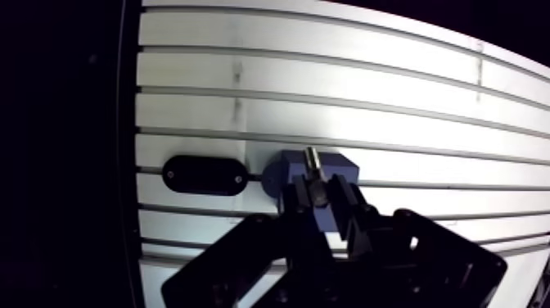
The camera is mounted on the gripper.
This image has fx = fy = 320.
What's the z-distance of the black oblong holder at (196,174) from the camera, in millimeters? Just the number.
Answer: 366
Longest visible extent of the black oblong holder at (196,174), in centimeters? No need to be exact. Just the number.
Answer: 10
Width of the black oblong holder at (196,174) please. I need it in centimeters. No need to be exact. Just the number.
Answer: 4
